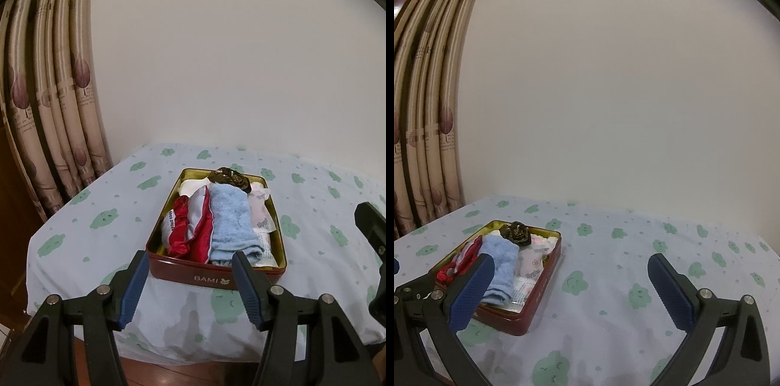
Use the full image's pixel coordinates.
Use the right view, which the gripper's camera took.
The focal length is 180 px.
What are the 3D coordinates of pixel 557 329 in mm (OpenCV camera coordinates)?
(-38, 194, 206)

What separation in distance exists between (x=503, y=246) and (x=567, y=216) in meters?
0.33

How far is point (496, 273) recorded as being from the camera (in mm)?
226

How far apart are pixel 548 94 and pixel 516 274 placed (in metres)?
0.58

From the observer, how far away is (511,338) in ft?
0.57

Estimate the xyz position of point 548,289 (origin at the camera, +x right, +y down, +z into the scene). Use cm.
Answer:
(-6.5, 17.0, 28.4)

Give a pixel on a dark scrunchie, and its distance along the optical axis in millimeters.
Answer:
(516,232), 309 millimeters

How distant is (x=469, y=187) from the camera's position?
79.1 cm

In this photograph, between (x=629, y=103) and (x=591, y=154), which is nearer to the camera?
(x=629, y=103)

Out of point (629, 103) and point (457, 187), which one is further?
point (457, 187)

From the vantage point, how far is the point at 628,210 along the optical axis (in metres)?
0.64

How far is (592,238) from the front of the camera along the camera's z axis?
47.2 cm

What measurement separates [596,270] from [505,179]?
57.0cm

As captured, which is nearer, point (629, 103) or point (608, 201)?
point (629, 103)

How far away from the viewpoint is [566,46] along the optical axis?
50.7 centimetres

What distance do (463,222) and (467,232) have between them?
0.234 ft

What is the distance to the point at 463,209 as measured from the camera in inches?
21.80

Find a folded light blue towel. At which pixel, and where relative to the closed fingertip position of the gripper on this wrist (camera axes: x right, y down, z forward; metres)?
(501, 261), offset (-0.121, 0.061, 0.116)

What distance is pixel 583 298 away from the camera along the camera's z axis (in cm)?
27.3
